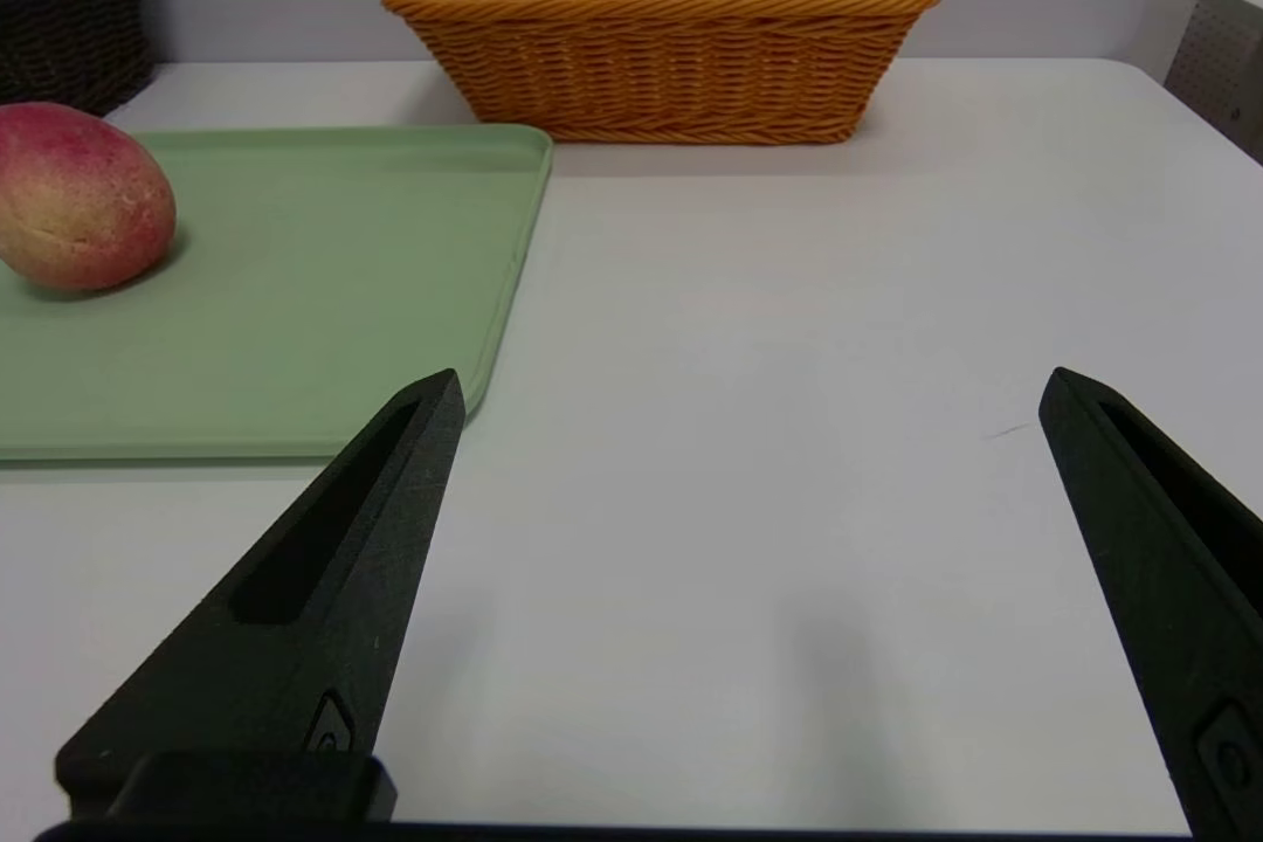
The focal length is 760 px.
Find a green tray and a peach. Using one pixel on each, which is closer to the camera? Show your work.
Green tray: at (332, 288), depth ≈ 33.5 cm
Peach: at (67, 197), depth ≈ 30.1 cm
Compare the depths: 30.1 < 33.5
Closer: peach
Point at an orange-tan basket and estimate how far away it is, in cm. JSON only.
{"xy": [623, 71], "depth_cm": 40.7}
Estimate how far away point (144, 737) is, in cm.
6.1
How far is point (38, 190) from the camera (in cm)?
29.5
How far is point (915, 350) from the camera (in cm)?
30.2
